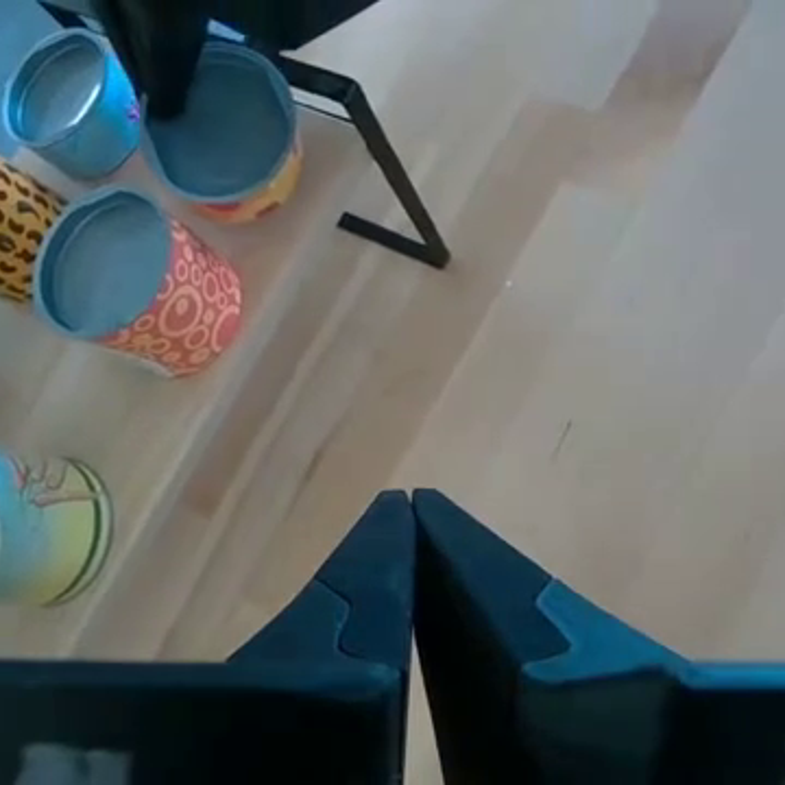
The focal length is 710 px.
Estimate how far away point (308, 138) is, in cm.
32.1
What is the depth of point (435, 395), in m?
0.429
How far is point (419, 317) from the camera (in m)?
0.444
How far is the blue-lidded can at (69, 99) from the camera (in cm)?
36.0
